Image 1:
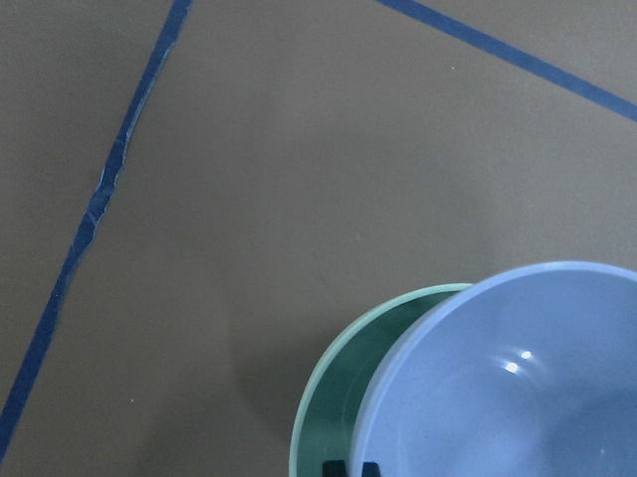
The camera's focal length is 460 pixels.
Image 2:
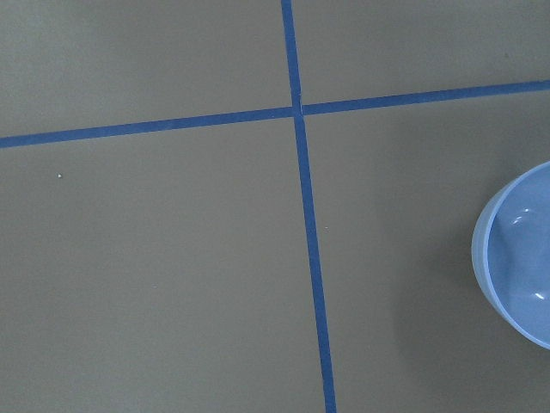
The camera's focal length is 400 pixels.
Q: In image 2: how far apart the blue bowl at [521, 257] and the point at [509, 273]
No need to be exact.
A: 2 centimeters
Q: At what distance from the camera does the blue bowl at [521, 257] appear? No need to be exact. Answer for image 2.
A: 37 centimeters
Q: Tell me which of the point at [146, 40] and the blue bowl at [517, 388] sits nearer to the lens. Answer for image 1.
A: the blue bowl at [517, 388]
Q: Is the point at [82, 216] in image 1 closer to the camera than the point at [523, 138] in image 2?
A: yes
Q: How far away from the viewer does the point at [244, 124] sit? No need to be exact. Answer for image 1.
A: 25 centimeters
